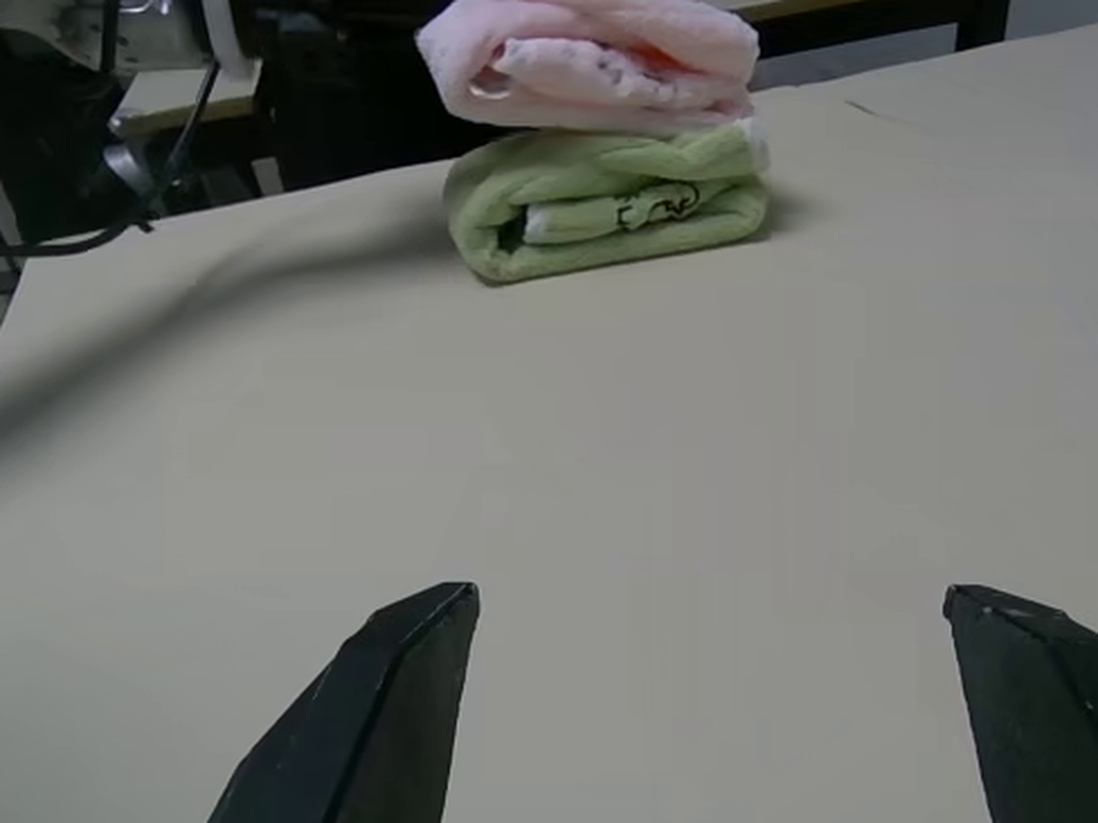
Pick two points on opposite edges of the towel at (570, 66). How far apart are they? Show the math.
Real size ≈ 15.8 cm
Endpoints: (428, 66), (752, 66)
Size in pixels = 752 − 428 = 324 px
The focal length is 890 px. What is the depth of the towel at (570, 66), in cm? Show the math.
Distance = focal length × real size ÷ size in pixels = 890 × 15.8 ÷ 324 = 43.4 cm
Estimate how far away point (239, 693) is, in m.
0.244
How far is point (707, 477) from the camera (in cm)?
30.2
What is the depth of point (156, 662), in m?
0.256
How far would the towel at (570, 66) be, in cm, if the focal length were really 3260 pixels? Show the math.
Distance = focal length × real size ÷ size in pixels = 3260 × 15.8 ÷ 324 = 159.0 cm
